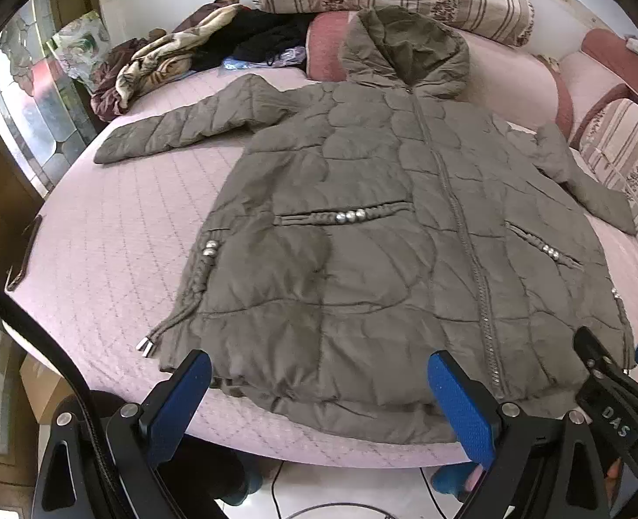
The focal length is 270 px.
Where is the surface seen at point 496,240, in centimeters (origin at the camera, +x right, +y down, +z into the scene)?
(19.5, -2.4, 24.6)

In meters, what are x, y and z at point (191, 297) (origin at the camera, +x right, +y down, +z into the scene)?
(-0.108, 0.031, 0.206)

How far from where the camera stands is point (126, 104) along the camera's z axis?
0.507 m

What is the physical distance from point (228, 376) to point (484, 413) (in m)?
0.162

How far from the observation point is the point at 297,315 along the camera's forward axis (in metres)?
0.193

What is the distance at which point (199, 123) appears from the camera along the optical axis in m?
0.382

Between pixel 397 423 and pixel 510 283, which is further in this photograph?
pixel 510 283

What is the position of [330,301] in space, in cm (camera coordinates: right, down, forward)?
(0.9, 3.3, 20.9)

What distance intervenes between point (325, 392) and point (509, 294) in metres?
0.190

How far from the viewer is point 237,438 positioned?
0.186 m

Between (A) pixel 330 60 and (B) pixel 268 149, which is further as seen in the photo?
(A) pixel 330 60

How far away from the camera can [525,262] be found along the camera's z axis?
22.6 cm

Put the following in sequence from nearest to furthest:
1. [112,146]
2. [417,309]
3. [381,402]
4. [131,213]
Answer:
[381,402] < [417,309] < [131,213] < [112,146]

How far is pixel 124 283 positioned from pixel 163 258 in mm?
58

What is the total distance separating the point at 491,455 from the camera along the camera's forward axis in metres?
0.048

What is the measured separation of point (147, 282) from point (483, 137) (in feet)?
1.897

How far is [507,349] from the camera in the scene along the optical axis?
172mm

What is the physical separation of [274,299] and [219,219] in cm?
10.9

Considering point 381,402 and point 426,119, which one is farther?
point 426,119

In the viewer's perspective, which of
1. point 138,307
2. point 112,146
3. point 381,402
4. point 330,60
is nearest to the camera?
point 381,402

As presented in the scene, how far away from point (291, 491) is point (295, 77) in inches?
39.29

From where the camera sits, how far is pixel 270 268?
20.8cm

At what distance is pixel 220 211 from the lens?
0.843 ft
